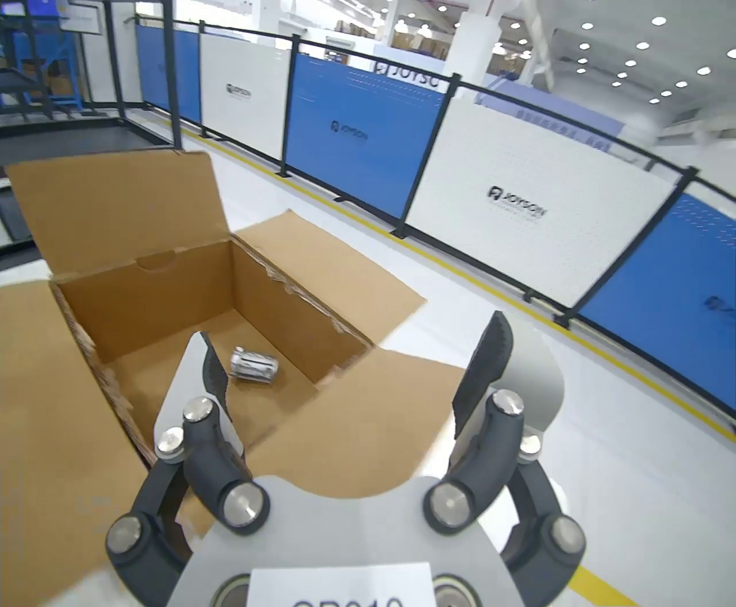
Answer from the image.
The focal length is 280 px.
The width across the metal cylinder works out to 4.1 centimetres.
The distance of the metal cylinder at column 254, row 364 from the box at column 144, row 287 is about 18.6 centimetres.
